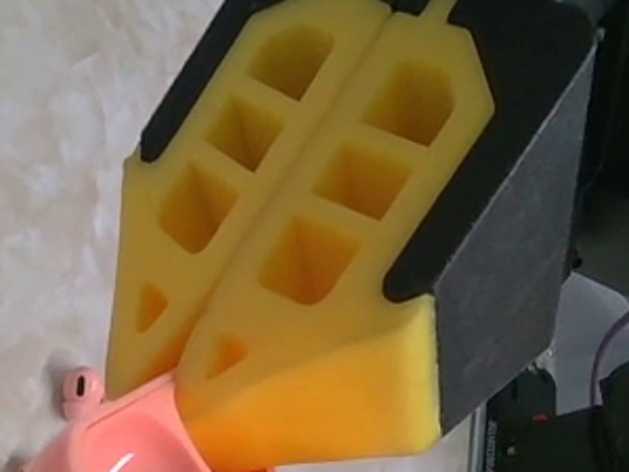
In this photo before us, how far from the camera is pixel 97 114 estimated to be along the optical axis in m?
0.39

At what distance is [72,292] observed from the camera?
33.4 cm

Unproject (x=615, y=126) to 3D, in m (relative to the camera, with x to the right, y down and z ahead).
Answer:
(0.045, -0.016, 0.132)

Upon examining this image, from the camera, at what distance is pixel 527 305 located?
4.65 inches

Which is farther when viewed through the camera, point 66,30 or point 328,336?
point 66,30

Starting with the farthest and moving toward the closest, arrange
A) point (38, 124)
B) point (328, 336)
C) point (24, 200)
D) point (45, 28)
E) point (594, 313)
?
point (594, 313)
point (45, 28)
point (38, 124)
point (24, 200)
point (328, 336)

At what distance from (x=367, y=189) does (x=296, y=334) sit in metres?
0.02

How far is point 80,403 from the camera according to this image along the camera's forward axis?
304 mm

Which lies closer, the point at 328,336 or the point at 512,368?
the point at 328,336

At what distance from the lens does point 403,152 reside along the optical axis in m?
0.10

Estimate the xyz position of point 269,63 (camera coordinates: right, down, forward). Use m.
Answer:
(-0.006, -0.024, 0.118)

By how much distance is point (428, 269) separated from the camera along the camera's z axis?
0.307 ft

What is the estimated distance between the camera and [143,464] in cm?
8.9

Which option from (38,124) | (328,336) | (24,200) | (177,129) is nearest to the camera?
(328,336)

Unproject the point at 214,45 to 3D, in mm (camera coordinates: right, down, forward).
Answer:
(-14, -27, 120)

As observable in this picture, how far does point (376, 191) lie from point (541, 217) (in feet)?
0.07

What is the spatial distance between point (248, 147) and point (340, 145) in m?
0.02

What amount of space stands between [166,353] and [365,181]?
0.03 metres

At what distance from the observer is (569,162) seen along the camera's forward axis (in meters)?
0.11

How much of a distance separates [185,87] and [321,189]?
0.03 m

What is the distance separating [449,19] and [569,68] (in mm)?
17

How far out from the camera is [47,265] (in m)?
0.33
